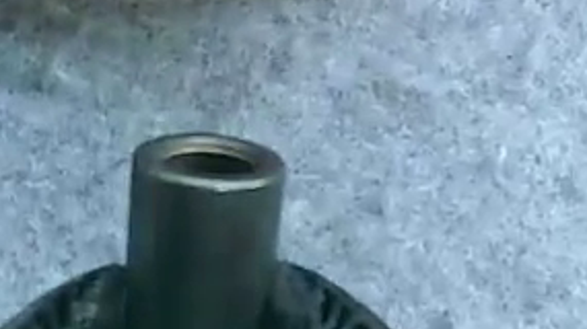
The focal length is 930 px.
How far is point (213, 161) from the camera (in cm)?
11.9
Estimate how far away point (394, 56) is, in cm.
22.1
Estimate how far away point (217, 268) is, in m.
0.112
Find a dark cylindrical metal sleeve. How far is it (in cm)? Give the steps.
Position in the image: (209, 192)
Endpoints: (127, 286), (269, 294)
Size in the image = sqrt((269 - 127)^2 + (294 - 286)^2) = 142 px
Actual size ≈ 1.8 cm
Distance from the camera = focal length * actual size / size in the image = 930 * 1.8 / 142 = 11.8 cm
